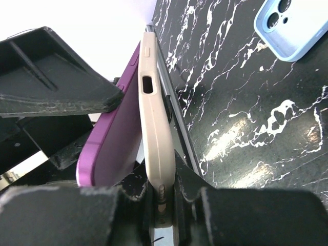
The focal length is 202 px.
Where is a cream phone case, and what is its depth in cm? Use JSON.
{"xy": [153, 123], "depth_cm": 8.7}
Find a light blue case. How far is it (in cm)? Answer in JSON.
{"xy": [287, 26], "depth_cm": 19.9}
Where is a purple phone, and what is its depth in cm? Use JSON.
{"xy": [110, 148], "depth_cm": 9.9}
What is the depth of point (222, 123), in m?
0.304
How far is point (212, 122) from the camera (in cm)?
32.6
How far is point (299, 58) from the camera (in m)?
0.188
